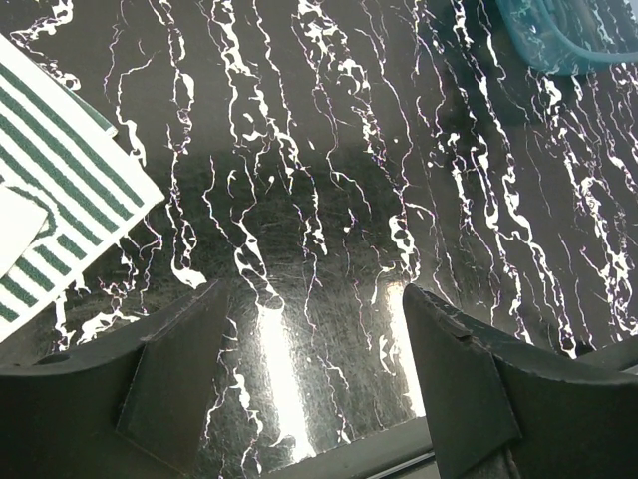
The left/right displacement of the striped towel @ (x=61, y=160) relative to the tool tip is 0.21 meters left.
